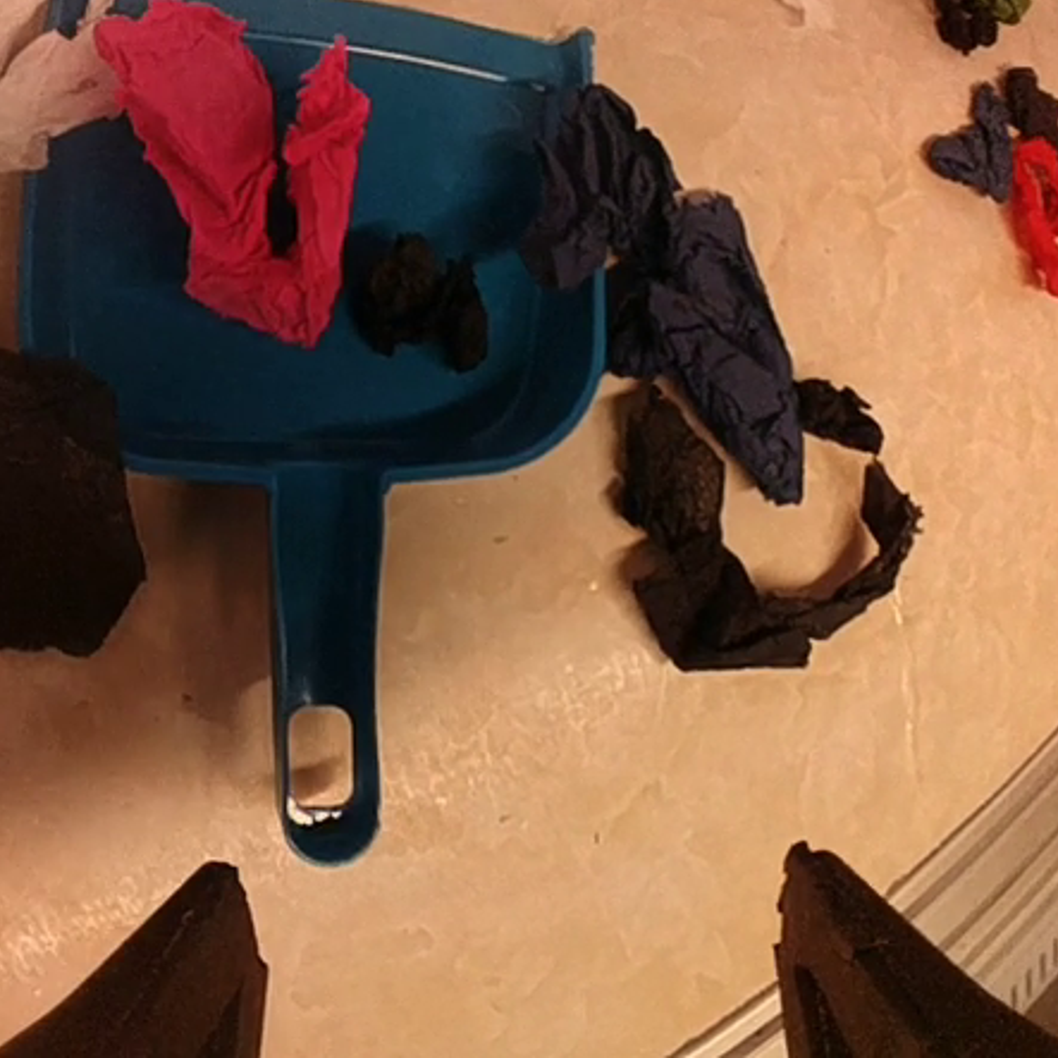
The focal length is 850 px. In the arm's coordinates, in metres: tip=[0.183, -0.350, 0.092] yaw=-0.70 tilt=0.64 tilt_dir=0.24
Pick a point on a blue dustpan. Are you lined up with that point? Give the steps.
Blue dustpan: pixel (328, 423)
Going straight down, the gripper lands at: (376, 766)
Gap right in the picture ≈ -0.005 m
Gap up in the picture ≈ 0.066 m
Picture right, in the arm's axes = (cos(yaw), sin(yaw)) = (cos(-0.70), sin(-0.70)) = (0.765, -0.644)
Picture up, in the arm's axes = (-sin(yaw), cos(yaw)) = (0.644, 0.765)
Move = gap right × picture right + gap up × picture up = -0.005 × (0.765, -0.644) + 0.066 × (0.644, 0.765) = (0.039, 0.054) m
Goal = tip + move = (0.183, -0.350) + (0.039, 0.054) = (0.222, -0.296) m
Length of the move = √(0.039² + 0.054²) = 0.067 m
Lined up (within 0.02 m)? 0.067 ≥ 0.02, so no
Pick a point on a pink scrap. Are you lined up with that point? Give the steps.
Pink scrap: pixel (197, 91)
Going straight down, the gripper lands at: (376, 766)
Gap right in the picture ≈ -0.037 m
Gap up in the picture ≈ 0.123 m
Picture right, in the arm's axes = (cos(yaw), sin(yaw)) = (cos(-0.70), sin(-0.70)) = (0.765, -0.644)
Picture up, in the arm's axes = (-sin(yaw), cos(yaw)) = (0.644, 0.765)
Move = gap right × picture right + gap up × picture up = -0.037 × (0.765, -0.644) + 0.123 × (0.644, 0.765) = (0.051, 0.118) m
Goal = tip + move = (0.183, -0.350) + (0.051, 0.118) = (0.234, -0.232) m
Length of the move = √(0.051² + 0.118²) = 0.129 m
Lined up (within 0.02 m)? 0.129 ≥ 0.02, so no
